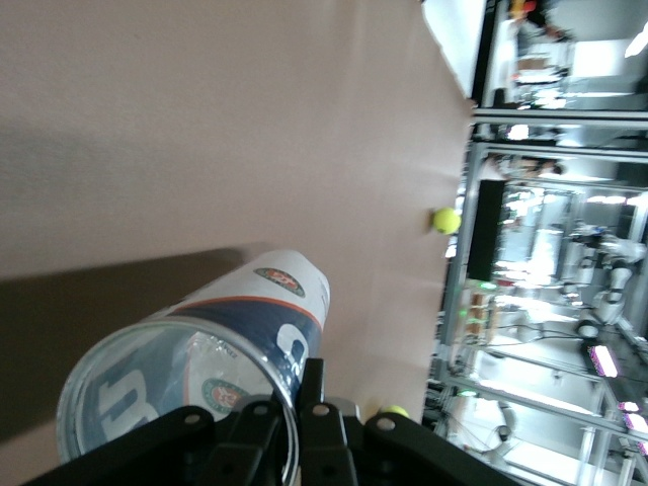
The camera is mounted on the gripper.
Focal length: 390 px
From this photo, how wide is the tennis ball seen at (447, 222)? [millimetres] about 66 millimetres
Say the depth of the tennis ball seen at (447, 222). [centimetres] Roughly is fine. about 95 centimetres
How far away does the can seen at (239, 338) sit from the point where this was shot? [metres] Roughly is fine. about 0.12 metres
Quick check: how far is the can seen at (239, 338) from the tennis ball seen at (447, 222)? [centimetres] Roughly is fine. about 89 centimetres
